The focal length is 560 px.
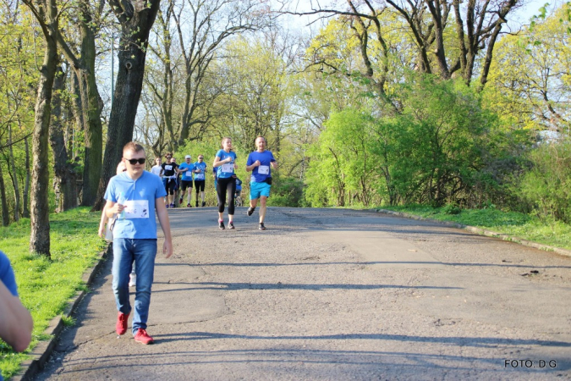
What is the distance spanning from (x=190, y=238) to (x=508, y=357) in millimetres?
8044

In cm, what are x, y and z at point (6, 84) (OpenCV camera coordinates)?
(-876, -333, 1752)

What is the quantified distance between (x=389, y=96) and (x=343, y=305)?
1668cm

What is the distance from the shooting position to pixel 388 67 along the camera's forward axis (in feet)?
100

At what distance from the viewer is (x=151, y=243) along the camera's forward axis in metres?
5.47

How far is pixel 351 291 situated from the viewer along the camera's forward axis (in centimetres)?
714

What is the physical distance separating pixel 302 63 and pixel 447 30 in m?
9.74

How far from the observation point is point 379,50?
3672 cm

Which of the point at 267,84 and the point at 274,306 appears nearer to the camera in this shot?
the point at 274,306

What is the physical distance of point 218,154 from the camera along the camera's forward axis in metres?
12.2

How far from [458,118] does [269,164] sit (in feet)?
28.4

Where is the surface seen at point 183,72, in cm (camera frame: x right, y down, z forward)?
(-742, -862, 4081)

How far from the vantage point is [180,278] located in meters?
8.09

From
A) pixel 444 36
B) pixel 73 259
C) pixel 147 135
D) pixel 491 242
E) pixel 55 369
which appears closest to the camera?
pixel 55 369

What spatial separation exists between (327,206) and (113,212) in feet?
71.2

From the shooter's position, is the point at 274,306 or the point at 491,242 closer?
the point at 274,306

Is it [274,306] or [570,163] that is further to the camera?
[570,163]

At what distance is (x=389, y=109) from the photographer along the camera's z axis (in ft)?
71.8

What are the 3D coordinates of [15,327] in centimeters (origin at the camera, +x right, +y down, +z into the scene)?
(-95, 48, 197)

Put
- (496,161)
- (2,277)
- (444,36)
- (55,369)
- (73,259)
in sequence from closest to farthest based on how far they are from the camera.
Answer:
(2,277)
(55,369)
(73,259)
(496,161)
(444,36)

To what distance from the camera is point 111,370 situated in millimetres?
4621

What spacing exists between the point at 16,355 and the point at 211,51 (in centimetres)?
3661

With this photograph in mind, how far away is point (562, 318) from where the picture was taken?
582cm
